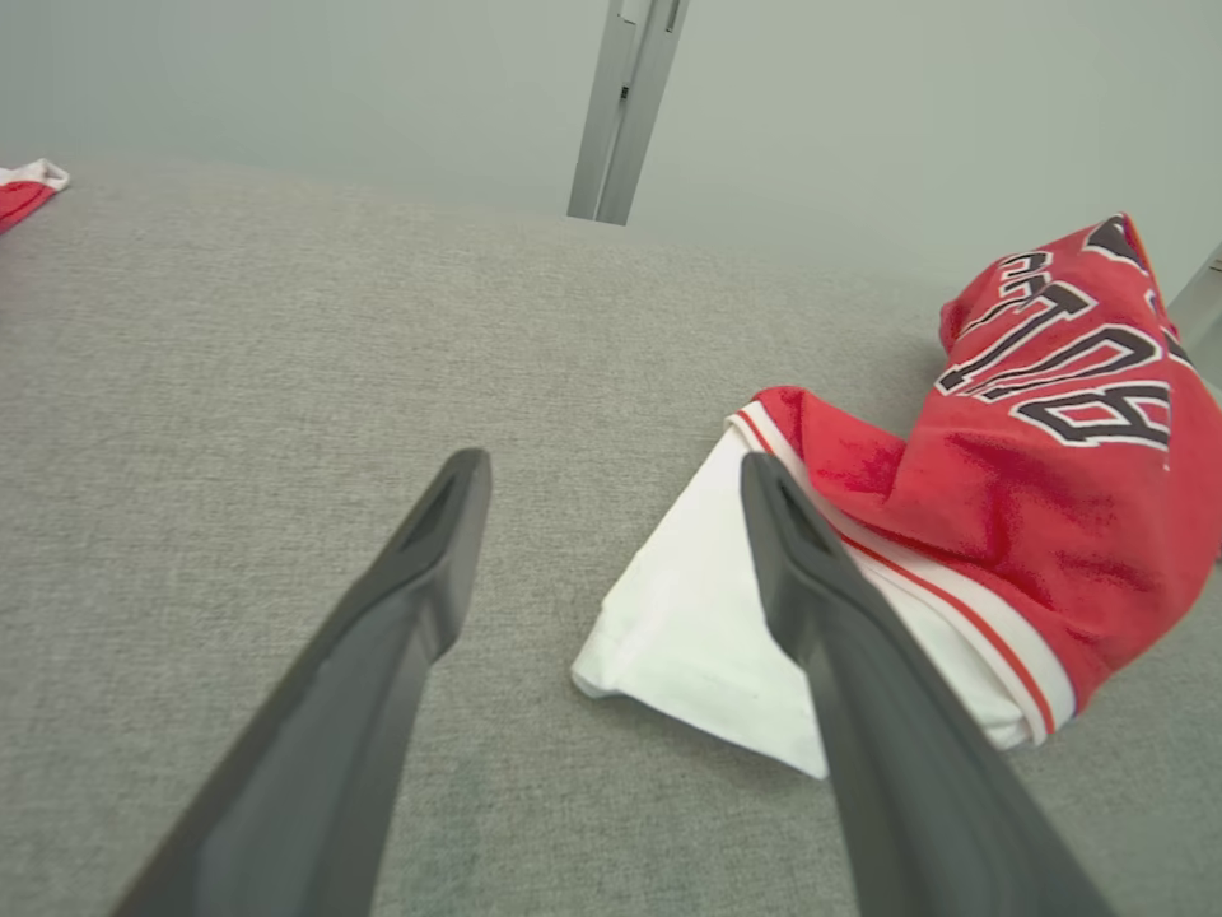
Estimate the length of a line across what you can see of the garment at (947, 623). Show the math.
Actual size: about 12.9 cm
Edges: (826, 403), (1014, 744)
Size in the image = sqrt((1014 - 826)^2 + (744 - 403)^2) = 389 px
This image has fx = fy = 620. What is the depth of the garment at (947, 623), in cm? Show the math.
Depth = focal length * actual size / size in the image = 620 * 12.9 / 389 = 20.6 cm
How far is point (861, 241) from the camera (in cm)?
84.6
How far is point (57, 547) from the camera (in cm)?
16.4
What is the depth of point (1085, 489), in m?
0.185
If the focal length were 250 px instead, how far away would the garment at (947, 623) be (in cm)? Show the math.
Depth = focal length * actual size / size in the image = 250 * 12.9 / 389 = 8.3 cm
